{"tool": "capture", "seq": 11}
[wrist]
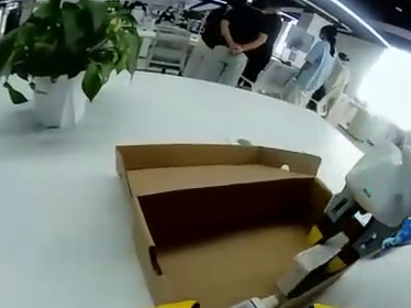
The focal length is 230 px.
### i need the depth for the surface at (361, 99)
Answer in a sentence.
The surface at (361, 99) is at a depth of 3.86 meters.

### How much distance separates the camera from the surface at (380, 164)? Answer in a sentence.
From the lens, the surface at (380, 164) is about 0.16 meters away.

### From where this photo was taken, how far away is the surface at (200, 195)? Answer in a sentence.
The photo places the surface at (200, 195) at a depth of 0.26 meters.

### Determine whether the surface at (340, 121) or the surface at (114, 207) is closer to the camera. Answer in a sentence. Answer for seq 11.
Of the surface at (114, 207) and the surface at (340, 121), the one nearer the lens is the surface at (114, 207).

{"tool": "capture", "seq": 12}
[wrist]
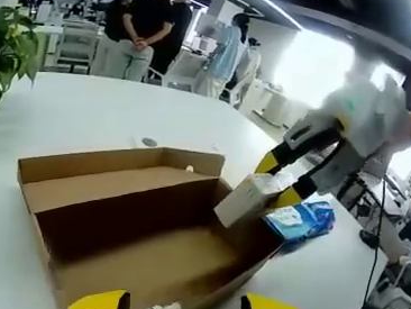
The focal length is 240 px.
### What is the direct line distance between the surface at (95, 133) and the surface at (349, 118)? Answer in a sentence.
The 3D distance between the surface at (95, 133) and the surface at (349, 118) comes to 0.52 meters.

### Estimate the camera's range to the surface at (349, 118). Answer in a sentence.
The camera's distance to the surface at (349, 118) comes out to 0.18 meters.

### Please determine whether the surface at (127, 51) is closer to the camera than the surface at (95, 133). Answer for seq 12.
Nope.

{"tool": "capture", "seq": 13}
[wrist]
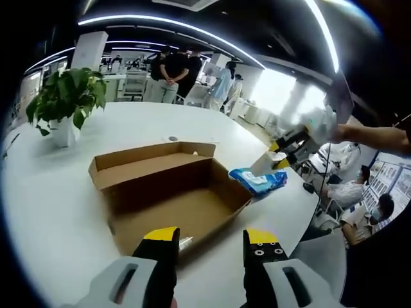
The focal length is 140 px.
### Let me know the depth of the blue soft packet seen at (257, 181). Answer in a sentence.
In this image, the depth of the blue soft packet seen at (257, 181) is roughly 0.44 meters.

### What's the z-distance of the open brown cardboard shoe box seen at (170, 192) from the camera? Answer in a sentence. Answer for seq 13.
In camera coordinates, the open brown cardboard shoe box seen at (170, 192) has a depth of 0.32 meters.

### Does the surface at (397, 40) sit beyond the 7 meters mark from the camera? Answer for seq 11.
Nope.

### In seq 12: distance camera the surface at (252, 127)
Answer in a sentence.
The distance from the camera to the surface at (252, 127) is 1.12 meters.

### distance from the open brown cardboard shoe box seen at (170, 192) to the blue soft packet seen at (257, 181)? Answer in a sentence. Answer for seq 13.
Between the open brown cardboard shoe box seen at (170, 192) and the blue soft packet seen at (257, 181), the distance is 0.28 meters.

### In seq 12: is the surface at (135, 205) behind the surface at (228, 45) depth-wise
Nope.

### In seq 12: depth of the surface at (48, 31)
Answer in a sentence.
The surface at (48, 31) sits 2.17 meters from the camera.

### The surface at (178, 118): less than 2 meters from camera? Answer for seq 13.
Yep.

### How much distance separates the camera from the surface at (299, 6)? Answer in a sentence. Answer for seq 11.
Looking through the camera, the surface at (299, 6) is about 4.59 meters away.

